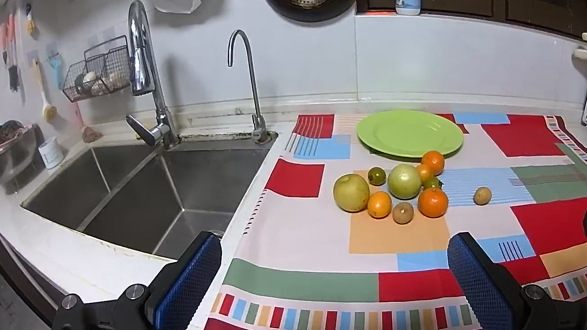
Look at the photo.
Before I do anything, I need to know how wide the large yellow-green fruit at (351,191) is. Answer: 4.8 cm
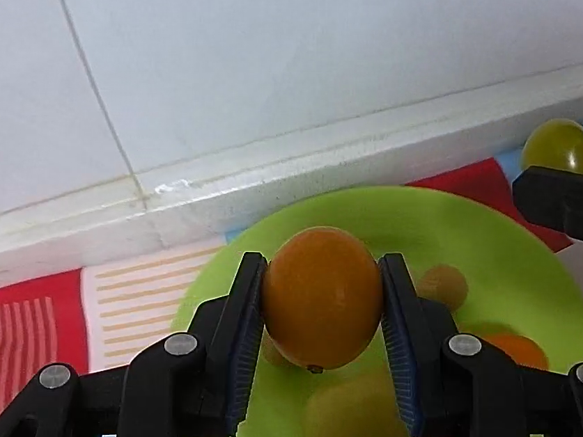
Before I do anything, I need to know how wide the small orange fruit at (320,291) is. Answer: 2.9 cm
